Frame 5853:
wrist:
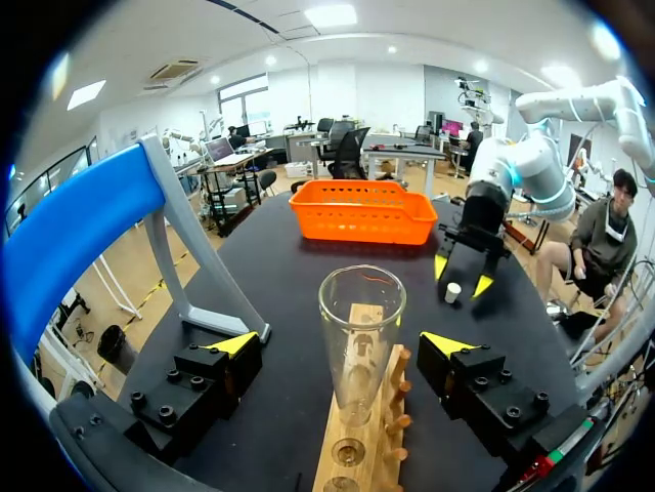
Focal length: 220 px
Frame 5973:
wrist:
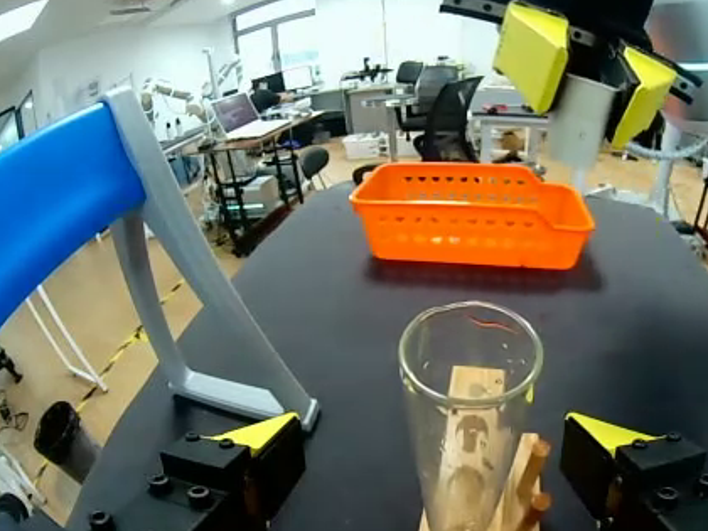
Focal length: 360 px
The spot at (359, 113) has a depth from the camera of 3778 millimeters.
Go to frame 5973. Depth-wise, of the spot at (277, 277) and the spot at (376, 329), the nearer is the spot at (376, 329).
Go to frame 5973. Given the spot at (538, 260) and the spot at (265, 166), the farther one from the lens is the spot at (265, 166).
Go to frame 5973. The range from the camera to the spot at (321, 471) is 235 millimeters.
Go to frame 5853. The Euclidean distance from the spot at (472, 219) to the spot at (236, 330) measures 388 millimeters.
